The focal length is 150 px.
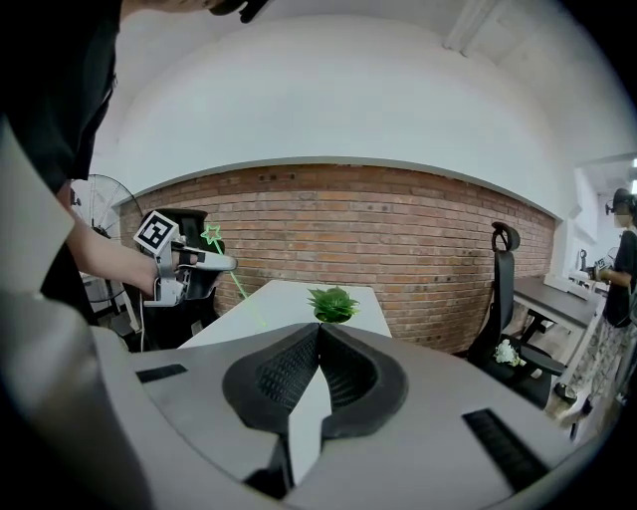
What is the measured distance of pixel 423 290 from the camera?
0.840m

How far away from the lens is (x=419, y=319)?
868 millimetres

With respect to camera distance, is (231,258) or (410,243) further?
(410,243)

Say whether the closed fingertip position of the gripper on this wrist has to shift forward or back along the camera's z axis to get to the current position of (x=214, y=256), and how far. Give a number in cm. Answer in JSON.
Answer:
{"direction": "forward", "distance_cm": 13.4}

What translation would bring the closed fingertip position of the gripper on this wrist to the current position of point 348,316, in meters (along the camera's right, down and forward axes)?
(0.086, 0.118, 0.269)

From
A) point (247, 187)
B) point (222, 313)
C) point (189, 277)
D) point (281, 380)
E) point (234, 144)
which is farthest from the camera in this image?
point (222, 313)

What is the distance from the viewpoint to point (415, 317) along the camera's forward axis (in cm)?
86.8

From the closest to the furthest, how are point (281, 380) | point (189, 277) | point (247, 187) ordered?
1. point (281, 380)
2. point (189, 277)
3. point (247, 187)

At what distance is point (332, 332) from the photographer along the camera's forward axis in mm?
92

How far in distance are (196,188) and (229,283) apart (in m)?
0.751

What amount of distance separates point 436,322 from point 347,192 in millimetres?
1080

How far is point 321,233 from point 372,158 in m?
0.477

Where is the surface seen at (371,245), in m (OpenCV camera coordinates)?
(0.302, -0.036, 0.836)

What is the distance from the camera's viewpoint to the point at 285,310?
0.586 meters

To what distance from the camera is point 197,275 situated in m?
0.244

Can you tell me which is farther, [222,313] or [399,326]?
[222,313]

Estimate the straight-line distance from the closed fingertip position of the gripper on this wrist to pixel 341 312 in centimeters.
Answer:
29.5

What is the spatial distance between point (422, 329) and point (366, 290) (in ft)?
1.921

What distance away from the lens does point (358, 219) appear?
823mm

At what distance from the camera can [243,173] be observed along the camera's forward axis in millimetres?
844

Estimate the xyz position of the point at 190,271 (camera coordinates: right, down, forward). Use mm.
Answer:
(-244, 38, 234)

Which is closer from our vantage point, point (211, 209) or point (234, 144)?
point (234, 144)

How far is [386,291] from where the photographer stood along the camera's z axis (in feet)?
2.835

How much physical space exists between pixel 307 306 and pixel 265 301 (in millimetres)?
195

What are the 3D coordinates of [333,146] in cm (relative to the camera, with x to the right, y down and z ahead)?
(7.2, -51.1, 64.6)

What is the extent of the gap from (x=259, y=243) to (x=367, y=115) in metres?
0.953

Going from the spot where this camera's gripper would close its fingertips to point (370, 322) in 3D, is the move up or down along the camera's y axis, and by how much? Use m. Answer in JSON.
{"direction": "down", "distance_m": 0.203}
